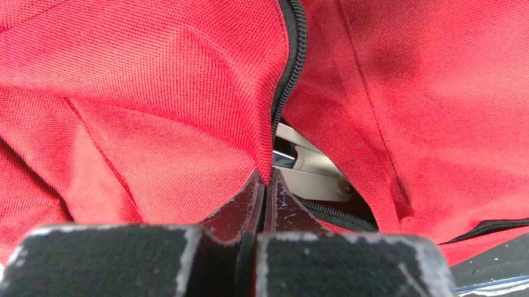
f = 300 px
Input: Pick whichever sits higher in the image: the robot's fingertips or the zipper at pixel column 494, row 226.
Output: the robot's fingertips
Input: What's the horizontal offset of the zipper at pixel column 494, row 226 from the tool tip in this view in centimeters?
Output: 15.4 centimeters to the right
